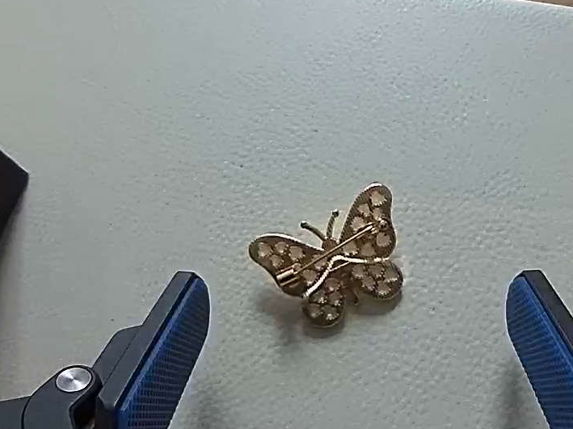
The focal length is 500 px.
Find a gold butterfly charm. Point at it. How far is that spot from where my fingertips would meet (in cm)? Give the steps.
Where the fingertips would meet: at (358, 288), depth ≈ 12.9 cm
Gold butterfly charm: at (353, 263), depth ≈ 12.8 cm
Ahead = object depth - fingertip depth = 12.8 - 12.9 = -0.1 cm
Right of the fingertips ≈ -0.1 cm
Down from the fingertips ≈ -0.7 cm
Total distance = √(ahead² + right² + down²) = √((-0.1)² + (-0.1)² + (-0.7)²) = 0.7 cm
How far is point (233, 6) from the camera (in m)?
0.179
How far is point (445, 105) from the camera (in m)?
0.154
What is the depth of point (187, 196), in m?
0.145
